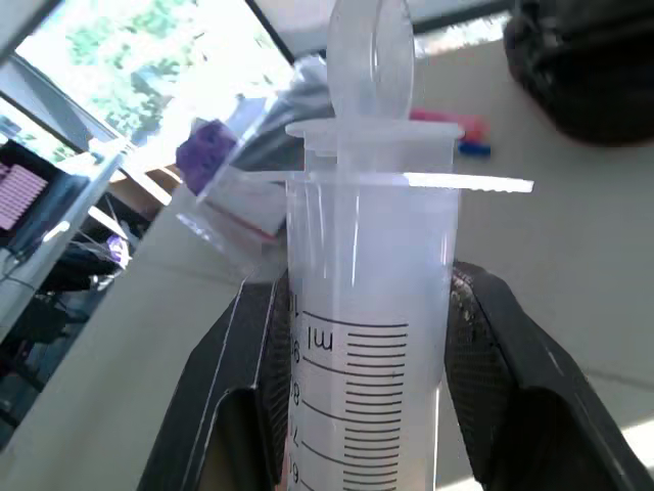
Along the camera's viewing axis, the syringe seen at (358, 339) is 81 millimeters out.
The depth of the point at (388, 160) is 79 millimeters.
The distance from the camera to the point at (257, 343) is 67 millimeters.
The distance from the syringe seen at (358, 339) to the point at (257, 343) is 23 millimeters.
